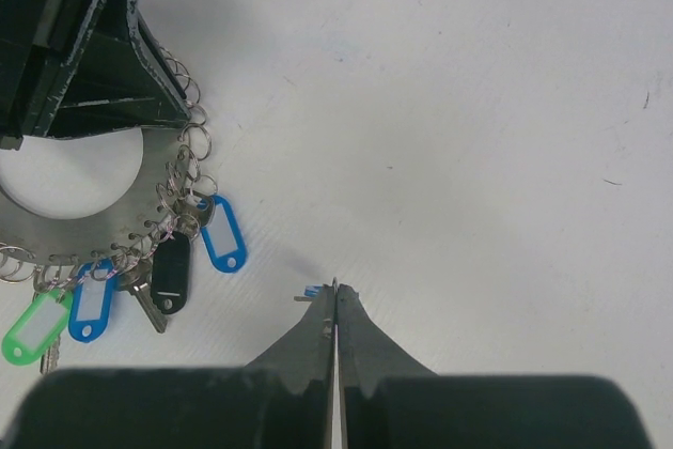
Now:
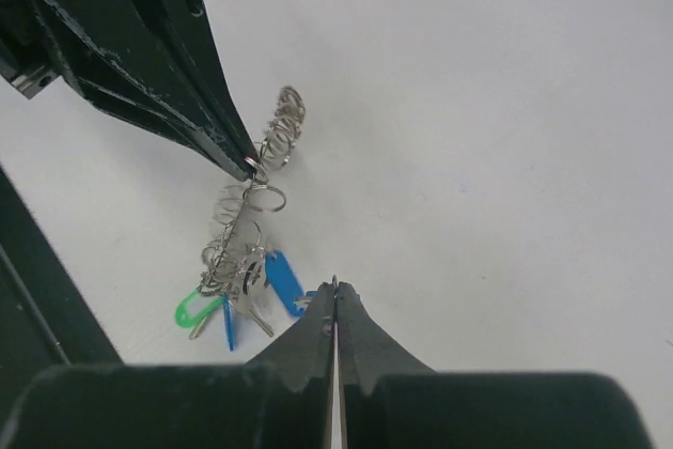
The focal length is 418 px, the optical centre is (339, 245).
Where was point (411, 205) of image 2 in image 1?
[278, 96]
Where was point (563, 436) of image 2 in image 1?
on the gripper
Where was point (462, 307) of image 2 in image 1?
[373, 208]
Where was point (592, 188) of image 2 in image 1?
[497, 9]
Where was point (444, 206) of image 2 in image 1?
[321, 85]
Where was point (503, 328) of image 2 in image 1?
[426, 218]
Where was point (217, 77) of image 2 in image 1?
moved
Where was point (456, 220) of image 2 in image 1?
[341, 100]
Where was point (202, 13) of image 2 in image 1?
moved
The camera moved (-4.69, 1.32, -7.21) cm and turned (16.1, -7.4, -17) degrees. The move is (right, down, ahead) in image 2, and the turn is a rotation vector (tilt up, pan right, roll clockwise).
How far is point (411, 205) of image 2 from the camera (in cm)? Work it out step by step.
In image 1: (278, 96)
Lens distortion: small
Without the rotation = (278, 96) rotated by (-16.1, 7.4, 17) degrees = (360, 216)
Parallax in x = 360 - 411 = -51 px
Pixels from centre = 360 - 339 = 21 px
Depth = (focal length × move right - pixels from centre × move ahead) / parallax = (418 × (-4.69) - 21 × (-7.21)) / (-51) = (-1960.42 - (-151.41)) / (-51) = -1809.01 / (-51) = 35.5 cm
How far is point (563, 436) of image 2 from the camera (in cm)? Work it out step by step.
In image 1: it moves with the camera, so can't triangulate
Depth ≈ 3.0 cm
